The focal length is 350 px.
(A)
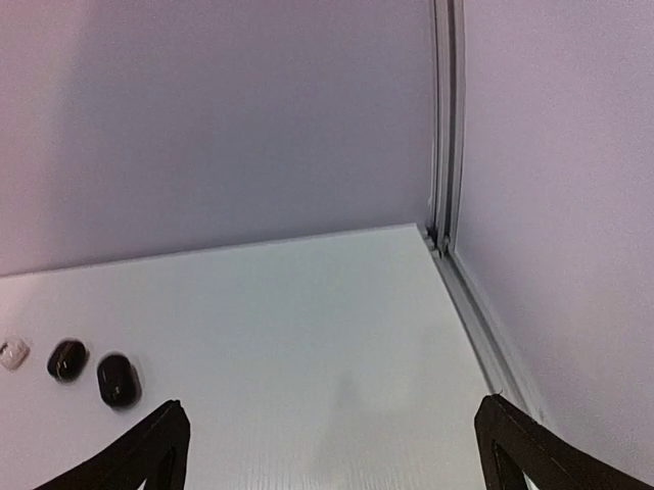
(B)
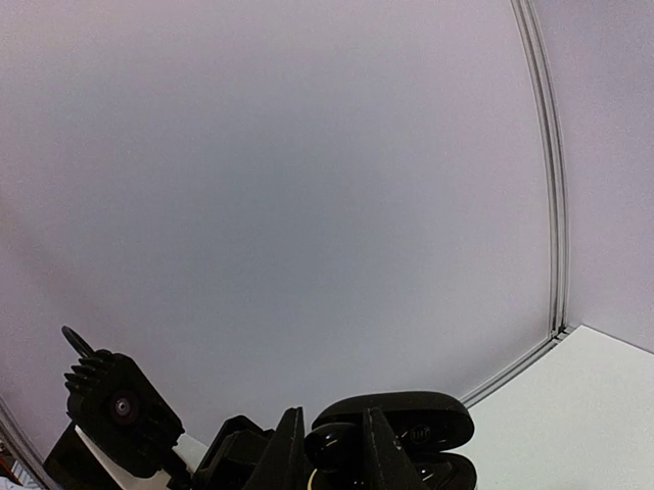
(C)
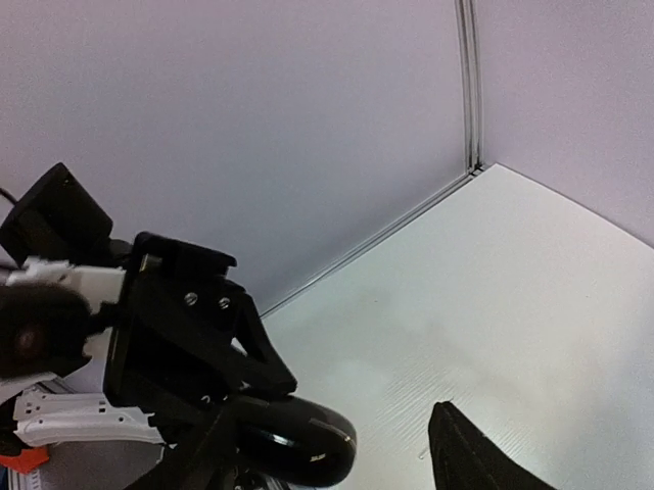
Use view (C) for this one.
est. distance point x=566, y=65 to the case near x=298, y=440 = 0.68 m.
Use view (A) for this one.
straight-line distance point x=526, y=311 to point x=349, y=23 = 0.35 m.
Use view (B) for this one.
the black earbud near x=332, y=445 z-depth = 0.09 m.
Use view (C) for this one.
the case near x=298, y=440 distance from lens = 0.09 m.
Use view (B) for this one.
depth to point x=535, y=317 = 0.65 m.
